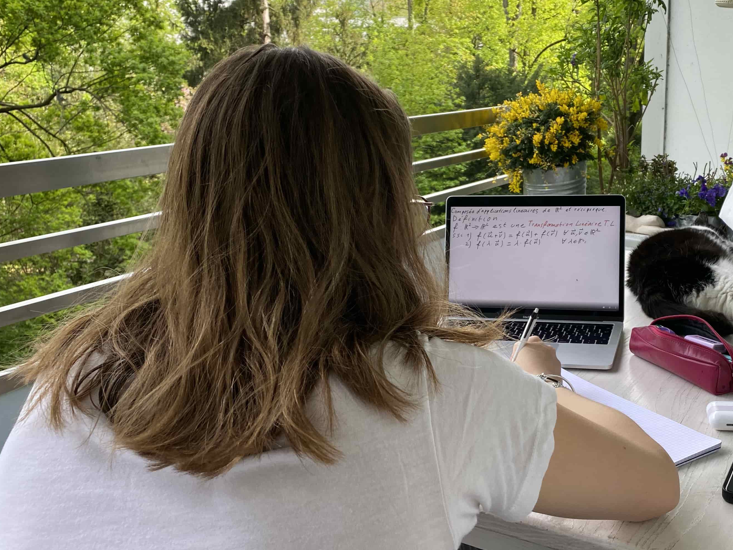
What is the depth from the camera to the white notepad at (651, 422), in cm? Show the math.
Opposite edges: (561, 374), (720, 447)
True span across the line of sight ≈ 24.0 cm
Span in pixels = sqrt((720 - 561)^2 + (447 - 374)^2) = 175 px
Focal length ≈ 680 px
Depth = focal length * true span / span in pixels = 680 * 24.0 / 175 = 93.3 cm
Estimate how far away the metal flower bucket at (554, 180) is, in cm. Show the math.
Opposite edges: (523, 179), (586, 177)
True span across the line of sight ≈ 18.9 cm
Span in pixels = sqrt((586 - 523)^2 + (179 - 177)^2) = 63 px
Depth = focal length * true span / span in pixels = 680 * 18.9 / 63 = 204.0 cm
